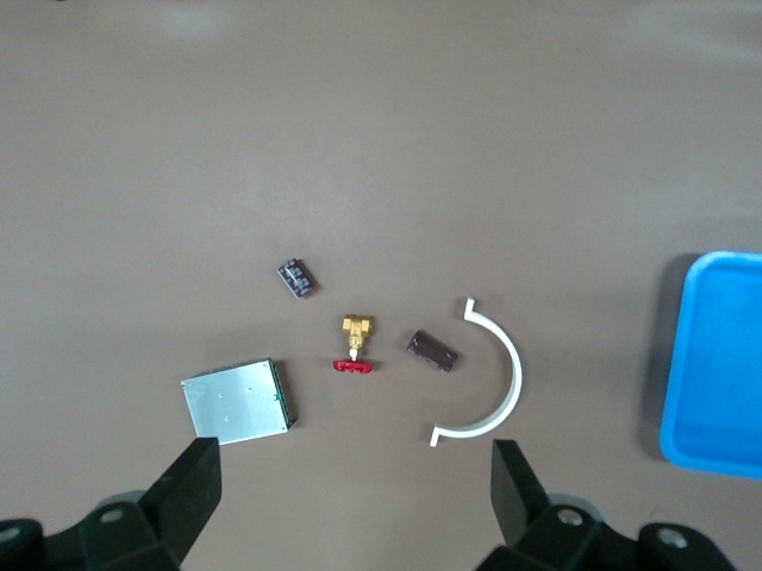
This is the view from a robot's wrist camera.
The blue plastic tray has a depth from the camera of 567 millimetres.
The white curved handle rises 26 millimetres from the table.
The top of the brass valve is 27 millimetres above the table.
